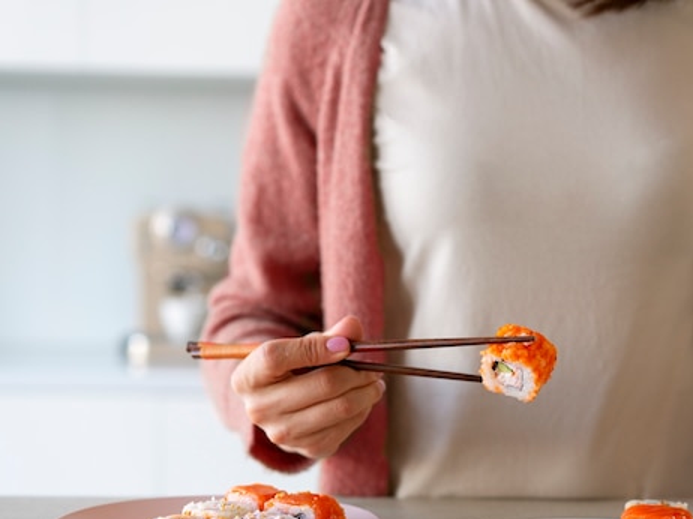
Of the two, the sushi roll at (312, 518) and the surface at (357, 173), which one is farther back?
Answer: the surface at (357, 173)
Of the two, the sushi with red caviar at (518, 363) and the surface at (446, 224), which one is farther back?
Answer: the surface at (446, 224)
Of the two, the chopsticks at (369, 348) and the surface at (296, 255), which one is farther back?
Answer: the surface at (296, 255)
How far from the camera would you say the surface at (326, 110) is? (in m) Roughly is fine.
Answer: approximately 1.5 m
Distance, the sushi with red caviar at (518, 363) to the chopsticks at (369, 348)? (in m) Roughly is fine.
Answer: approximately 0.1 m
